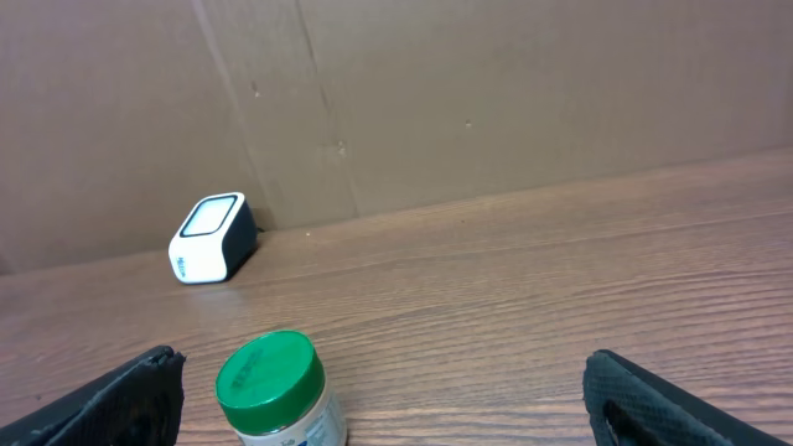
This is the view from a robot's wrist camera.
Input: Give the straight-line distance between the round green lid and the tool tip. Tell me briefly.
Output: The gap is 18.4 centimeters.
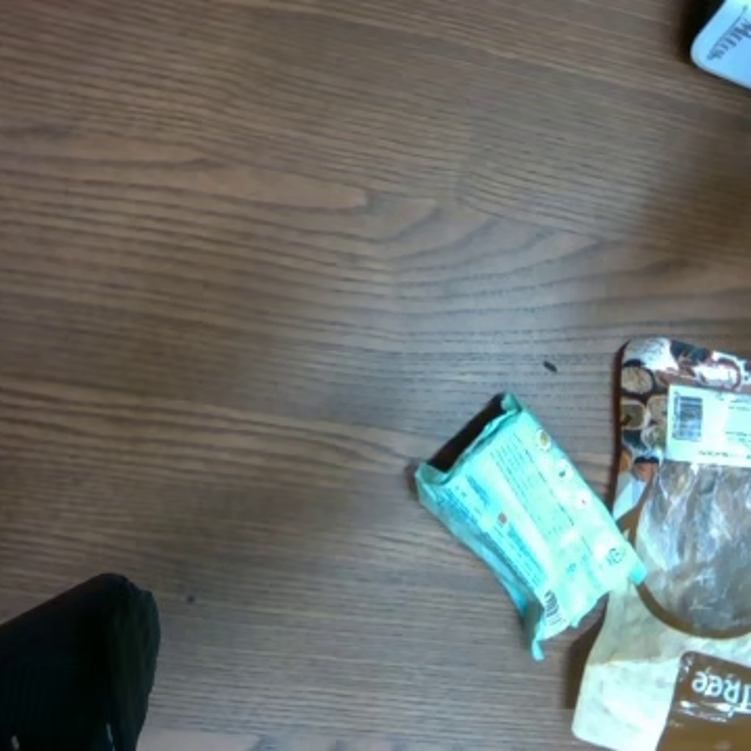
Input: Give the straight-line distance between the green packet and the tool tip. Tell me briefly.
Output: The gap is 24.7 centimeters.
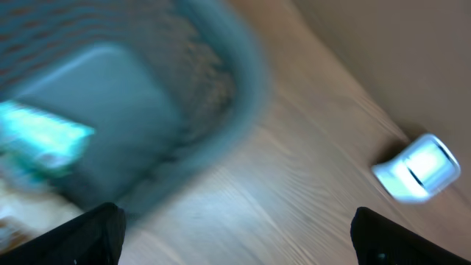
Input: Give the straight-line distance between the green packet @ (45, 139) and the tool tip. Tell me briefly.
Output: The gap is 36.9 centimeters.
